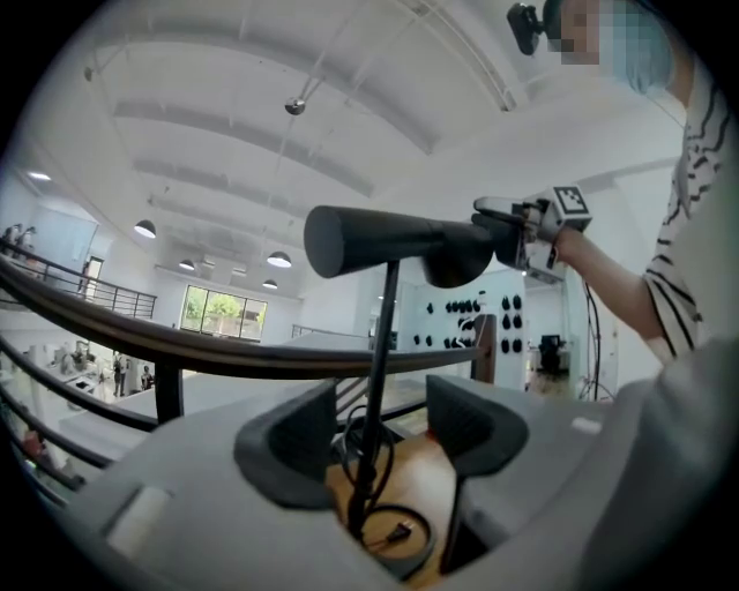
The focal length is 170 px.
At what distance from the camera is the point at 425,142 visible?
8.134ft

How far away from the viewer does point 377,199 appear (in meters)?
3.872

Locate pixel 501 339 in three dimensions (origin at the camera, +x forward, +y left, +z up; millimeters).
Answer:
(3253, -2691, -1034)

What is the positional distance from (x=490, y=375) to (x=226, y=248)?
322.18 inches

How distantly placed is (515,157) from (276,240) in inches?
245.79

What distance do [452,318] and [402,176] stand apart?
3621mm

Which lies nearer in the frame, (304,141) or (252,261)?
(304,141)

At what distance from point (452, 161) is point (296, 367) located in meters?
3.463

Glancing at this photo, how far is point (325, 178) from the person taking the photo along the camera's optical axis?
3407mm

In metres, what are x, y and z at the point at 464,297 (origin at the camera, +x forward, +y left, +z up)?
(4.156, -2.209, -0.120)

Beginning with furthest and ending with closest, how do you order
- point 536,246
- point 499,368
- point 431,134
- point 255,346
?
point 499,368, point 431,134, point 255,346, point 536,246

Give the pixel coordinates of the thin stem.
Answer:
(380, 345)

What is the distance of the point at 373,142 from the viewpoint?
8.477 ft

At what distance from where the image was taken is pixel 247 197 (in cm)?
354.7

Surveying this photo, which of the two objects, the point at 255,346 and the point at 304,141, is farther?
the point at 304,141

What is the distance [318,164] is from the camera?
10.103 ft

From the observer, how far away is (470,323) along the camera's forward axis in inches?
155.35

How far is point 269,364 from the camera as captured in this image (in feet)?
1.262
